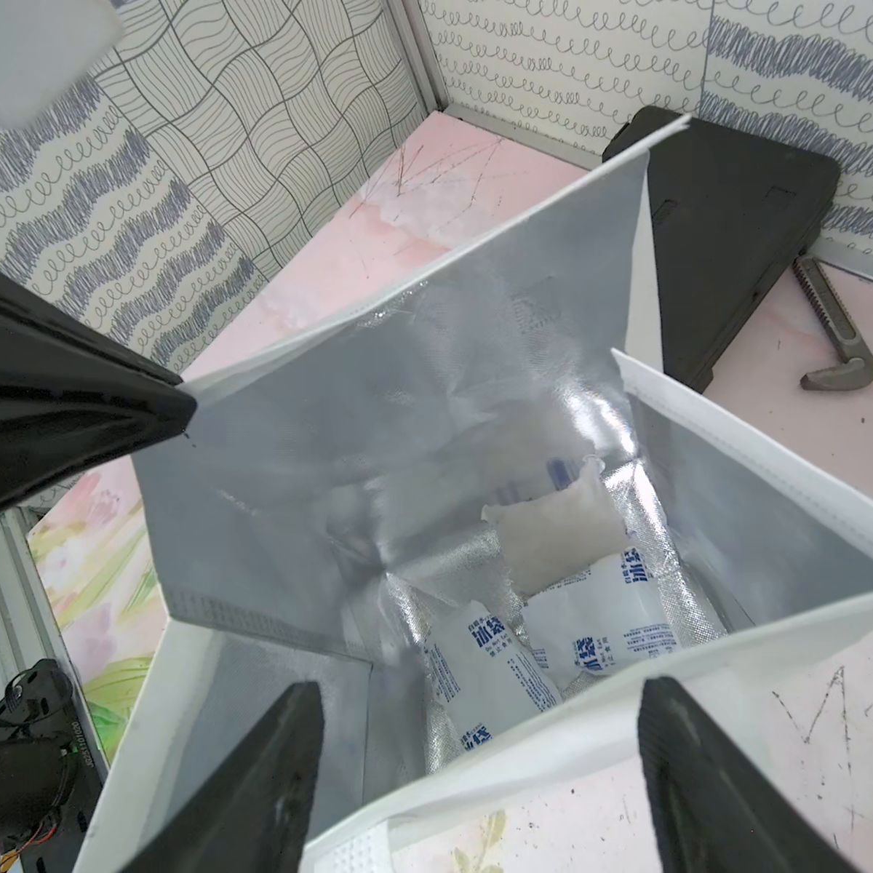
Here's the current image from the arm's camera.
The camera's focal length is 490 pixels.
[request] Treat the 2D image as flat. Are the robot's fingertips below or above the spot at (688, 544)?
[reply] below
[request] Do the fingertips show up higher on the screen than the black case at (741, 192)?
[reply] no
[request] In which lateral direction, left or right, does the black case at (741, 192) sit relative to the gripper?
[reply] right
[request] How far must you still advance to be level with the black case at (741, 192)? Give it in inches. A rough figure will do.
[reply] 15 in
